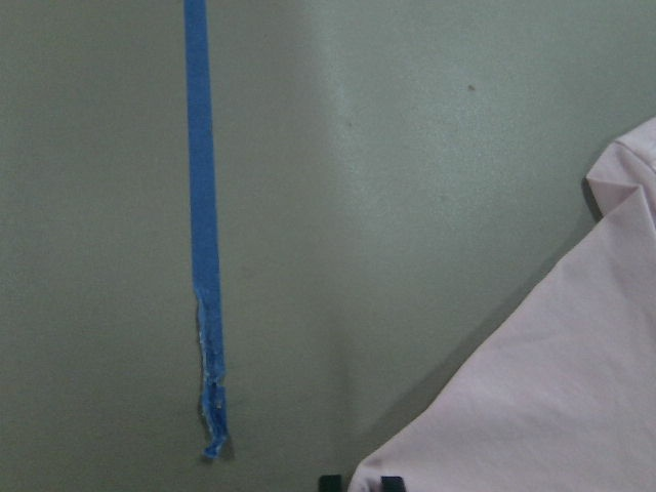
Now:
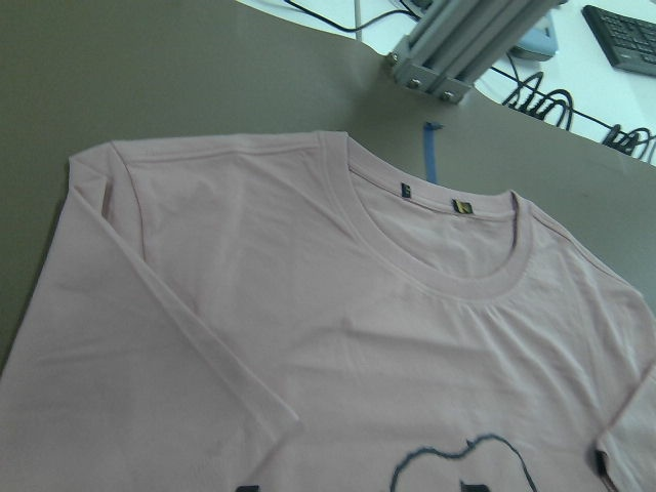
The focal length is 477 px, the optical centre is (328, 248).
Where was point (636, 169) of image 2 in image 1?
out of view
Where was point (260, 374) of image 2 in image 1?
out of view
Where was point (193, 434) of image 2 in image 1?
out of view
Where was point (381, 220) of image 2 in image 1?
out of view
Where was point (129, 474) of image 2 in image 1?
out of view
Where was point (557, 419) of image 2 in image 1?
out of view
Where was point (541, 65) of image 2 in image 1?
out of view
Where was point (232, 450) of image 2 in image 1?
out of view
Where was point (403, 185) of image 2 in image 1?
out of view
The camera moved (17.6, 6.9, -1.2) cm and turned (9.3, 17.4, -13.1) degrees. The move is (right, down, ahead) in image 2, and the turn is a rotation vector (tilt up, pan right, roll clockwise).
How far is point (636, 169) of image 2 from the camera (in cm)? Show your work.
In image 1: out of view, so can't triangulate
Depth by eye ≈ 52.2 cm
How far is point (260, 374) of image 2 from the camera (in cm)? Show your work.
In image 1: out of view, so can't triangulate
Depth by eye ≈ 24.4 cm
